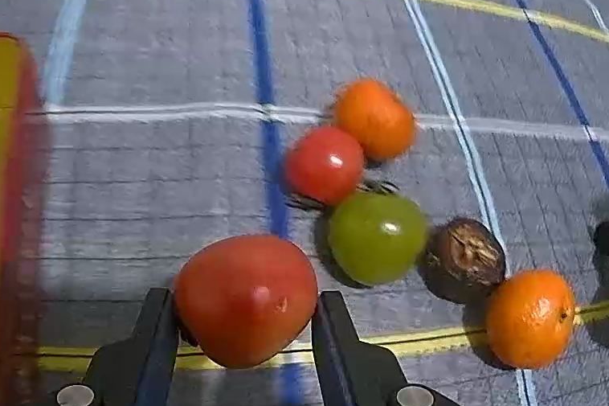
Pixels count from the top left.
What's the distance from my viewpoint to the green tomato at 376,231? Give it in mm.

The depth is 169 mm.

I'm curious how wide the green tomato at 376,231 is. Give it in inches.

roughly 1.4 in

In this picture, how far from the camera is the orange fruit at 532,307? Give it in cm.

Roughly 15.6 cm from the viewpoint.

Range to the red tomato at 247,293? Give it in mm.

Estimated at 102 mm.

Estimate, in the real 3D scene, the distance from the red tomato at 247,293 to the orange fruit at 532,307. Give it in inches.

About 4.8 in apart.

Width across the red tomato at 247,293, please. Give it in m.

Looks like 0.032 m.

